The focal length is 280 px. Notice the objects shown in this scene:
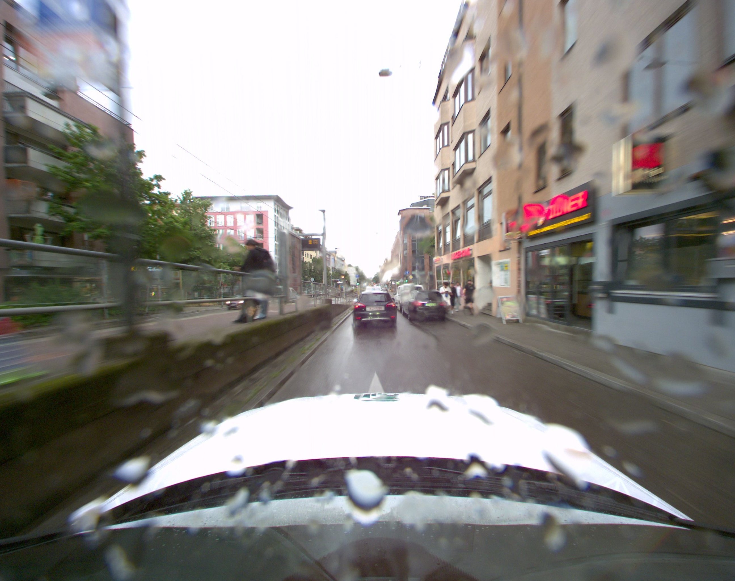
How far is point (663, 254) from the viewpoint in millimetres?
5312

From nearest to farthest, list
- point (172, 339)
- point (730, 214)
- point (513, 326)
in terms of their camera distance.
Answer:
point (172, 339)
point (730, 214)
point (513, 326)

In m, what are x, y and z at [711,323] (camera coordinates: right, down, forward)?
(5.52, 0.56, 4.48)

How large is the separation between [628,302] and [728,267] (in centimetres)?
193

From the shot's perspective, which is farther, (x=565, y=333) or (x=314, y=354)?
(x=565, y=333)

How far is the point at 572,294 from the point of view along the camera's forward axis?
9.42 m

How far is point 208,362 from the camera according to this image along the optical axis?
3426 mm

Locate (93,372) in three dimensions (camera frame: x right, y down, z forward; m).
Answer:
(-2.08, 0.61, 2.05)

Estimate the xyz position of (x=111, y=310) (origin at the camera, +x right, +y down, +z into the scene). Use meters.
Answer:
(-2.25, 0.19, 2.37)

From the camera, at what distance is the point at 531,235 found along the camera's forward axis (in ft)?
30.9

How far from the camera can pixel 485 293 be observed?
14896 mm

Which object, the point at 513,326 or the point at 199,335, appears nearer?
the point at 199,335

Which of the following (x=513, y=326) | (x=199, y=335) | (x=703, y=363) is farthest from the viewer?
(x=513, y=326)

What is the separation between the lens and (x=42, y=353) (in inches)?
79.0

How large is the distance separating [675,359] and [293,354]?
7.37 m

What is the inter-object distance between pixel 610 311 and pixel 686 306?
151 cm

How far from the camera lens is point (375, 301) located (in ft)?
35.0

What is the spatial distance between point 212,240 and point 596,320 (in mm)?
38466

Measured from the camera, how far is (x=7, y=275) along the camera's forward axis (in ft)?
52.0

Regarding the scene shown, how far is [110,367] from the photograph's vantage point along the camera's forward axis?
216 cm

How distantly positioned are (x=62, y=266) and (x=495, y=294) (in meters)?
25.2

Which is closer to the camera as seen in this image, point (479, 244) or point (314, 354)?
point (314, 354)

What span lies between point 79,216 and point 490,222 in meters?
22.7
